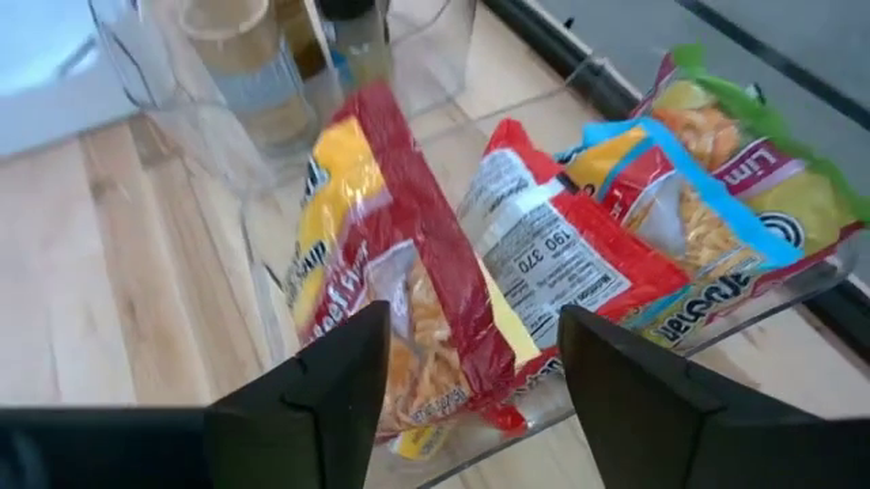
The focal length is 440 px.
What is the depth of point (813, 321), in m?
0.28
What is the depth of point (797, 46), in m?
1.65
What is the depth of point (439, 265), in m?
0.14
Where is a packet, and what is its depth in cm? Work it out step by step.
Position in the image: (382, 243)
Opposite edges: (318, 142), (441, 418)
Apparent size = √((441 - 318)² + (418 - 142)²) = 302 px
Actual size ≈ 10.7 cm
Distance = focal length · actual size / apparent size = 440 · 10.7 / 302 = 15.6 cm
